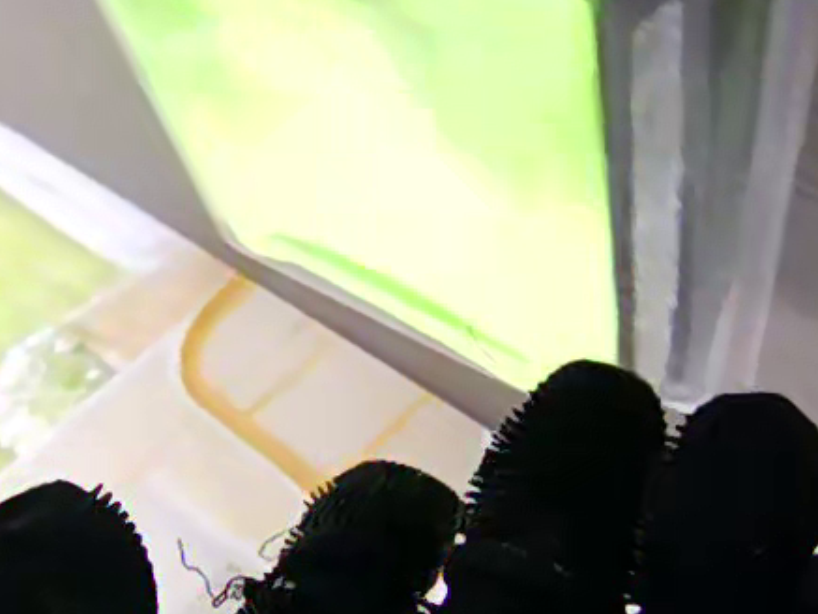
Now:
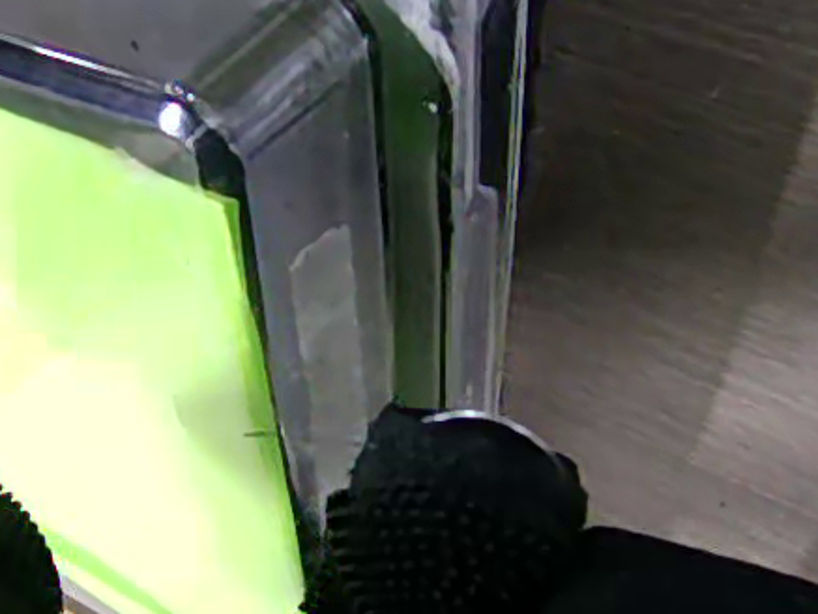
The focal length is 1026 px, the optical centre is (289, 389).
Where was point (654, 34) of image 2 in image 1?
out of view
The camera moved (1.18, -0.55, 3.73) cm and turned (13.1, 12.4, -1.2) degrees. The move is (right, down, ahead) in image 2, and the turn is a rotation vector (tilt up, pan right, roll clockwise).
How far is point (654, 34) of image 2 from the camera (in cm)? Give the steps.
In image 1: out of view, so can't triangulate
Depth: about 12.5 cm
